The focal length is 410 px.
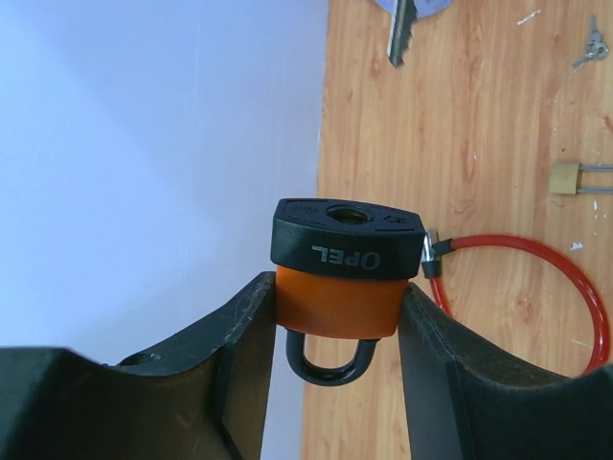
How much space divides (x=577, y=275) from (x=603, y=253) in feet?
0.100

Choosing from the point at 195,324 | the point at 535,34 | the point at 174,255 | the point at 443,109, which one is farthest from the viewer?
the point at 174,255

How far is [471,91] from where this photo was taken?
49.1 centimetres

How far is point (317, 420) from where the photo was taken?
2.467ft

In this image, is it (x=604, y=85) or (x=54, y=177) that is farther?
(x=54, y=177)

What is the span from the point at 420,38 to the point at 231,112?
1.048ft

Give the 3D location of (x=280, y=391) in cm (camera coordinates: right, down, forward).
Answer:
(-4.7, 29.7, 76.4)

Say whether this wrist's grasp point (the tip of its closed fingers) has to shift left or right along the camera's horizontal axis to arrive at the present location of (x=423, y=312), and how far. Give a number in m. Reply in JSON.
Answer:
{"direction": "right", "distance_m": 0.019}

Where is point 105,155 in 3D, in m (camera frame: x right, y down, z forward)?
(-0.281, -0.105, 0.608)

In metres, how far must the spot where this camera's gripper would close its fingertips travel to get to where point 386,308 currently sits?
0.024

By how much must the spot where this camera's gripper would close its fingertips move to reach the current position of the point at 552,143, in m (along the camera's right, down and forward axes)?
(0.239, -0.109, 0.253)

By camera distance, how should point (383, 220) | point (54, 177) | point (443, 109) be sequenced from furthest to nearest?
point (54, 177), point (443, 109), point (383, 220)

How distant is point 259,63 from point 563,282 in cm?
57.6

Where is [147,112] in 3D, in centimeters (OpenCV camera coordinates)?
(-23.2, -17.3, 63.2)

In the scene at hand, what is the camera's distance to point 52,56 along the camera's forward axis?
57.0 cm

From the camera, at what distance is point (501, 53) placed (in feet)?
1.503

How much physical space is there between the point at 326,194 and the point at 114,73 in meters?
0.376

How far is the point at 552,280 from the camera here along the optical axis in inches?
15.62

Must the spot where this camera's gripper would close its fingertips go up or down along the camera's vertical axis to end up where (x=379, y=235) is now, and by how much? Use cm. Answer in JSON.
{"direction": "up", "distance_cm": 1.9}

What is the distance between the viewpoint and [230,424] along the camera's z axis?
0.083m

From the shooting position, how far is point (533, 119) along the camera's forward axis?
0.421 metres

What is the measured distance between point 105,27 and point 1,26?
0.381 ft

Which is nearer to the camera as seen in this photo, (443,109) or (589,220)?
(589,220)

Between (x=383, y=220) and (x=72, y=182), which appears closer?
(x=383, y=220)

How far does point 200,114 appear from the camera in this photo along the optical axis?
2.203 feet

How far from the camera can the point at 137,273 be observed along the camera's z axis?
0.638 meters

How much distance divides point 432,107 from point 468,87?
0.197ft
